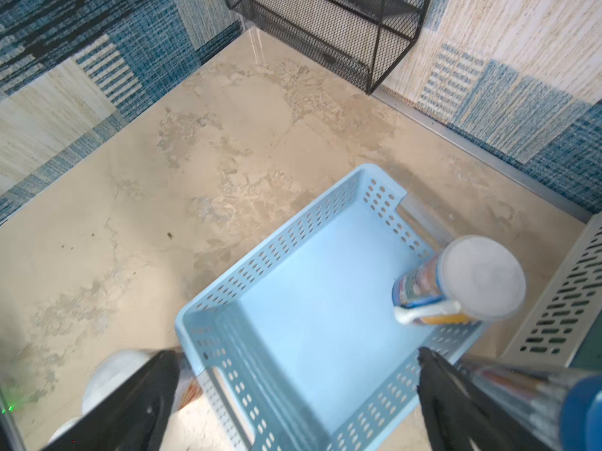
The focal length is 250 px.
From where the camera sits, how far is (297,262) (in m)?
0.377

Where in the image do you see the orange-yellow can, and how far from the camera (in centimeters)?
(459,280), 21.3 centimeters

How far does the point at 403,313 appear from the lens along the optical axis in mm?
305

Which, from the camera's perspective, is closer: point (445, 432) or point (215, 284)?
point (445, 432)

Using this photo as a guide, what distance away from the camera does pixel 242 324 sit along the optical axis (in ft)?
1.150

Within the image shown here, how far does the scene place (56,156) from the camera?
49.4cm

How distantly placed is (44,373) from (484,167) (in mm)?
712

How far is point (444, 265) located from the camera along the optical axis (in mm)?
219

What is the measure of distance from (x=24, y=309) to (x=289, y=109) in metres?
0.528

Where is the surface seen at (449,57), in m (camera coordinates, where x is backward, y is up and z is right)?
(-0.392, 0.241, 0.228)

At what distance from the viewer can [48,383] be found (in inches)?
13.40

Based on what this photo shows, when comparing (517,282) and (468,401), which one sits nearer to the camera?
(468,401)

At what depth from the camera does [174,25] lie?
515 millimetres

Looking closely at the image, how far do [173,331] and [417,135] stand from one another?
1.597 ft

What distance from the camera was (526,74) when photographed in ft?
1.127

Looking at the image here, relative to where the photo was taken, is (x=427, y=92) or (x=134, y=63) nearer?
(x=427, y=92)

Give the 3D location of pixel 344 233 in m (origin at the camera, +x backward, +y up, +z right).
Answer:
(-0.386, -0.011, 0.066)

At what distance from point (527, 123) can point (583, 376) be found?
366 millimetres
